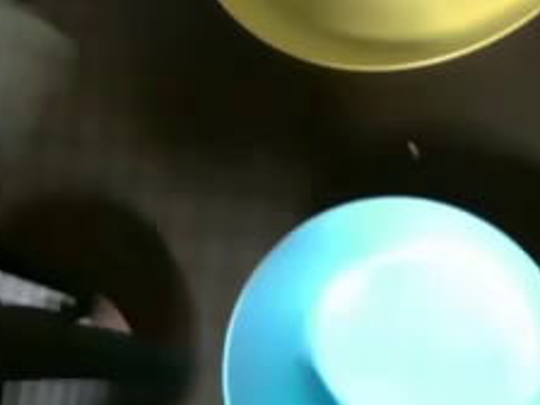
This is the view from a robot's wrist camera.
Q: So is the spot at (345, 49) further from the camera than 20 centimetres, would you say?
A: Yep.
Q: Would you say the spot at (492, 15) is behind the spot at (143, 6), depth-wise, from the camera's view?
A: Nope.
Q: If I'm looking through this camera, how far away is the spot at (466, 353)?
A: That's 28.7 centimetres.
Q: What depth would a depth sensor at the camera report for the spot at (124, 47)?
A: I'd say 36.3 centimetres.
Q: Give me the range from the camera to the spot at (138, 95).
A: 35.7 centimetres, roughly.
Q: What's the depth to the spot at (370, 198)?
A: Estimated at 28.2 centimetres.
